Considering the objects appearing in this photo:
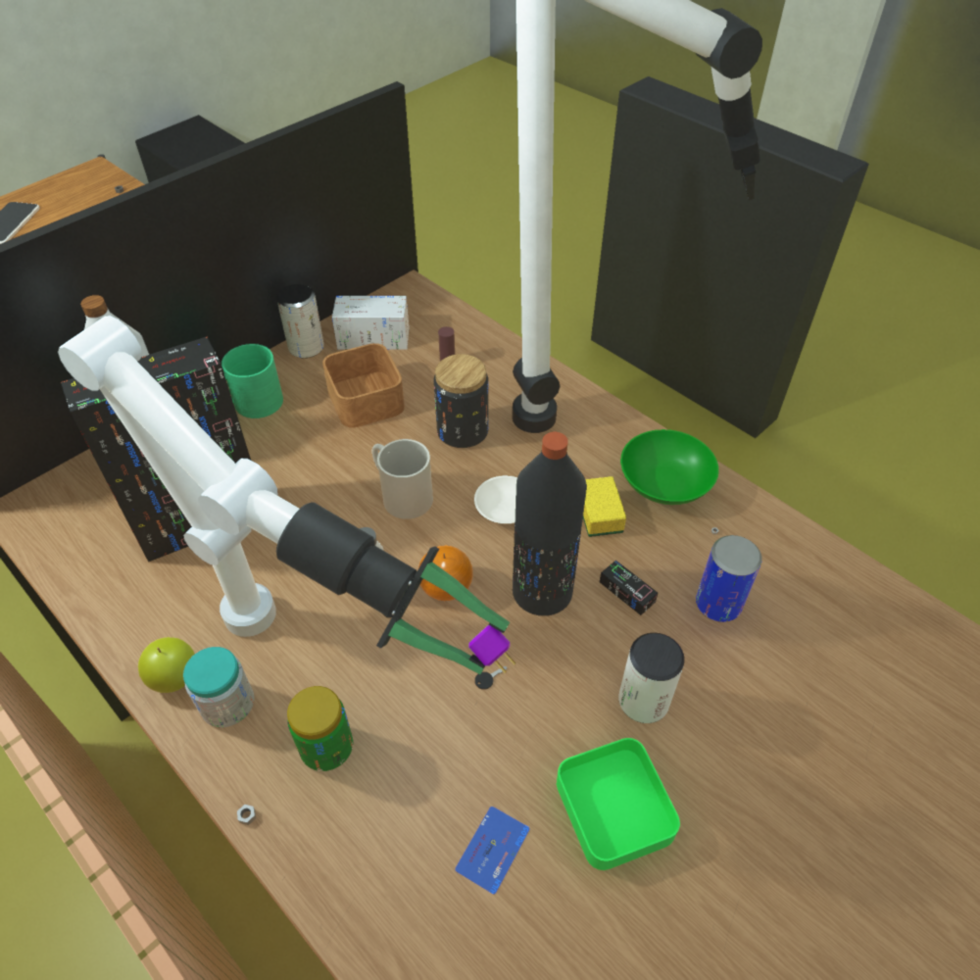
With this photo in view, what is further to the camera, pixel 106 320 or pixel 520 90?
pixel 520 90

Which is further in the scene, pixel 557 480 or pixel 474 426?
pixel 474 426

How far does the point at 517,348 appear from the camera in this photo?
1581 millimetres

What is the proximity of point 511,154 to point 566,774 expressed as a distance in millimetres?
3014

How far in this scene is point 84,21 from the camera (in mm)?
2717

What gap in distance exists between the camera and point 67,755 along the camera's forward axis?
1.29 metres

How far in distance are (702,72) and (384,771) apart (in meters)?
3.27

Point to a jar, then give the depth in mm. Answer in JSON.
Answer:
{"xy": [319, 728], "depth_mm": 977}

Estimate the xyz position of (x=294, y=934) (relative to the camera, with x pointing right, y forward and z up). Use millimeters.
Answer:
(-367, 1588, -834)

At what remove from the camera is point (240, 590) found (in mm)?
1116

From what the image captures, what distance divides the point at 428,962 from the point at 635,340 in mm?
1981

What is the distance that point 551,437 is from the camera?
0.99 meters

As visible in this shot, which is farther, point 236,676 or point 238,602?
point 238,602

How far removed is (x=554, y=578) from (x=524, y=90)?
1.997 feet

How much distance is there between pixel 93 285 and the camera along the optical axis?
1.26m

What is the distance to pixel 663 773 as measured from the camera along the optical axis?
1.05 m

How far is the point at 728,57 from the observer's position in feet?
3.27

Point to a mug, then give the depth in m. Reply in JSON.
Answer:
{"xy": [255, 388], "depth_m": 1.409}

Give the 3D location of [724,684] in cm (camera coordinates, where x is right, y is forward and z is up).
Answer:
(31.3, 112.9, -26.0)
